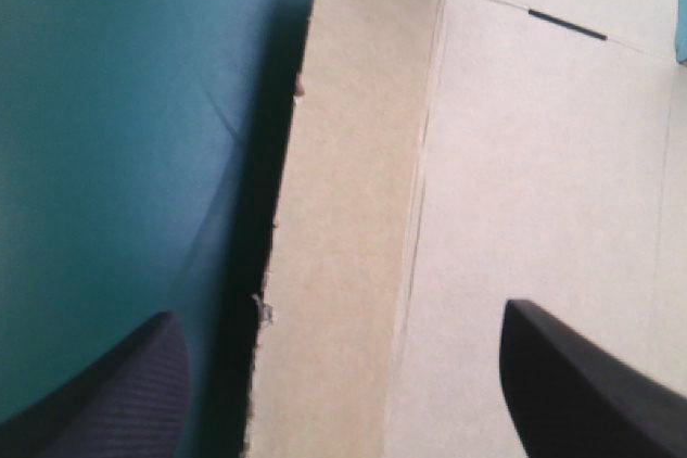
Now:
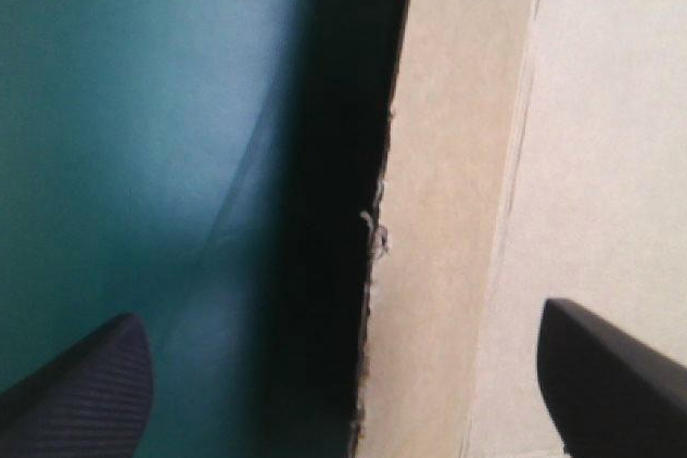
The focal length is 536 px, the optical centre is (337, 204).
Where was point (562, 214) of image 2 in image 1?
[457, 298]
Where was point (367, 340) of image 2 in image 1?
[252, 389]
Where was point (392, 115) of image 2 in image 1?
[275, 226]
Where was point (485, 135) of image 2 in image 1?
[374, 235]
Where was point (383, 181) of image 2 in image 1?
[268, 272]
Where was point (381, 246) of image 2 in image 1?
[267, 319]
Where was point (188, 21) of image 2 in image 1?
[149, 157]
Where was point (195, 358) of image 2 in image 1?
hidden
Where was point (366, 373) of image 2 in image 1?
[251, 414]
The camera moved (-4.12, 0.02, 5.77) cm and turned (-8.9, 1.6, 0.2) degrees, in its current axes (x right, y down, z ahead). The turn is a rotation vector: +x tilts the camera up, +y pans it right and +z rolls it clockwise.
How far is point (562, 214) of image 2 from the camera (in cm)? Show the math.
Match in image 1: (457, 298)
Lens distortion: small
With the camera's turn undone = (457, 298) rotated by (8.9, -1.6, -0.2) degrees = (440, 213)
Shift in x = 440 − 562 = -122 px
Pixels from centre = 440 − 337 = 103 px
Depth = (focal length × move right − pixels from centre × move ahead) ÷ shift = (536 × (-4.12) − 103 × 5.77) ÷ (-122) = (-2208.32 − 594.31) ÷ (-122) = -2802.63 ÷ (-122) = 23.0 cm
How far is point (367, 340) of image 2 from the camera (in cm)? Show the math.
Match in image 1: (252, 389)
Lens distortion: small
With the camera's turn undone = (252, 389) rotated by (8.9, -1.6, -0.2) degrees = (241, 301)
Shift in x = 241 − 367 = -126 px
Pixels from centre = 241 − 337 = -96 px
Depth = (focal length × move right − pixels from centre × move ahead) ÷ shift = (536 × (-4.12) − (-96) × 5.77) ÷ (-126) = (-2208.32 − (-553.92)) ÷ (-126) = -1654.4 ÷ (-126) = 13.1 cm
